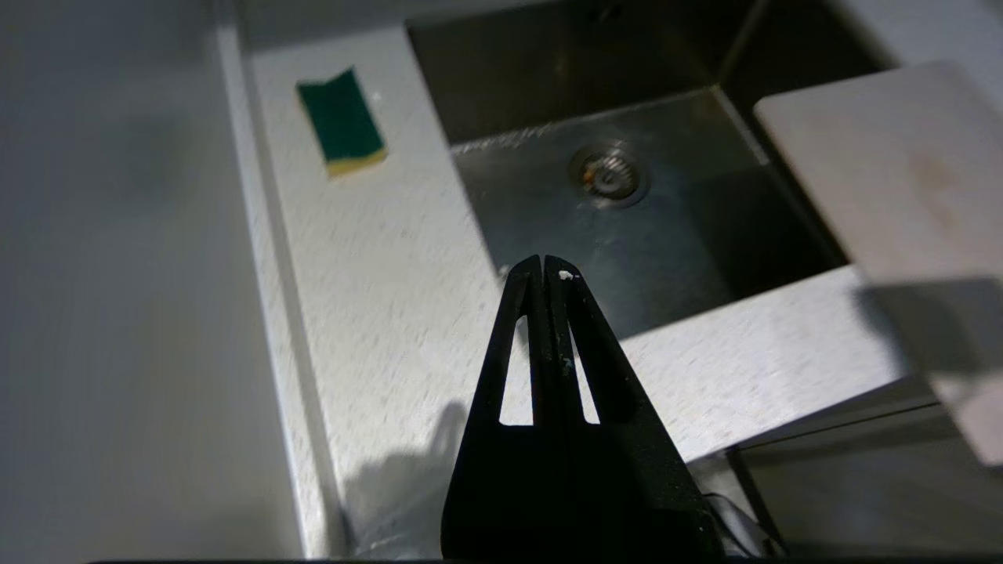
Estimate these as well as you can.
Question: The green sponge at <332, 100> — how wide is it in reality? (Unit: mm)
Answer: About 48 mm

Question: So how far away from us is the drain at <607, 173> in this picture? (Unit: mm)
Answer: About 729 mm

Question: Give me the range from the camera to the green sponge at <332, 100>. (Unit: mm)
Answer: About 447 mm

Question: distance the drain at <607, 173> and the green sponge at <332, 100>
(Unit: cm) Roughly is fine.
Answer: About 41 cm

